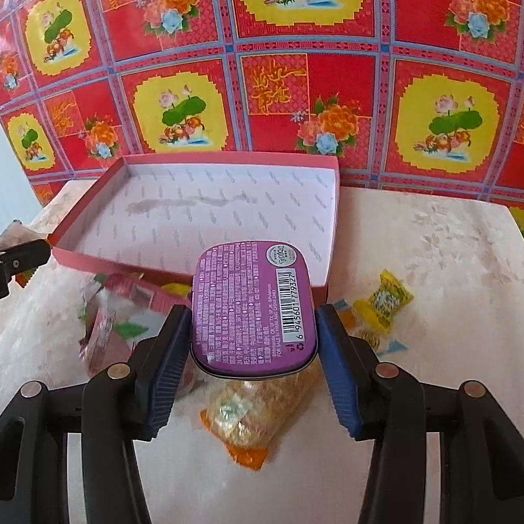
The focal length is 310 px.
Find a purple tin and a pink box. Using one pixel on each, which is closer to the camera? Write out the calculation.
Purple tin: pixel (253, 299), depth ~ 11.5 cm
Pink box: pixel (155, 211), depth ~ 33.5 cm
Depths: 11.5 < 33.5
Answer: purple tin
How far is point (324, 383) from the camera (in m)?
0.18
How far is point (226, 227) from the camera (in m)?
0.30
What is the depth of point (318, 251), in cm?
26.4
